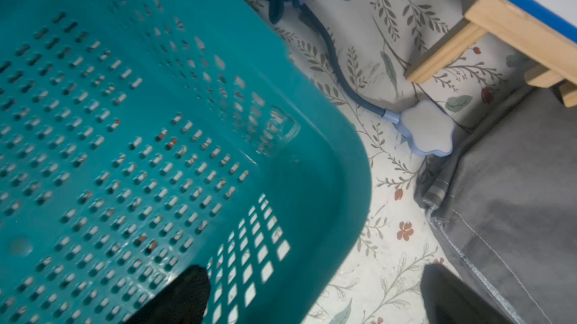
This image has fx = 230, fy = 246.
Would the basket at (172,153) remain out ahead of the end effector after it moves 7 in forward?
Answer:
Nope.
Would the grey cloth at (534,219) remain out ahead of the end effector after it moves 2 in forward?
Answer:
Yep.
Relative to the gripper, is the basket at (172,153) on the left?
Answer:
Yep.
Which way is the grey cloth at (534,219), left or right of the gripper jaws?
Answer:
Right.
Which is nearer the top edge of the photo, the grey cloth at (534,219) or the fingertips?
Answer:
The grey cloth at (534,219).
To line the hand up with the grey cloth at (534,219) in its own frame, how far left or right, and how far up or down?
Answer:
7.0 in right, 1.7 in down.
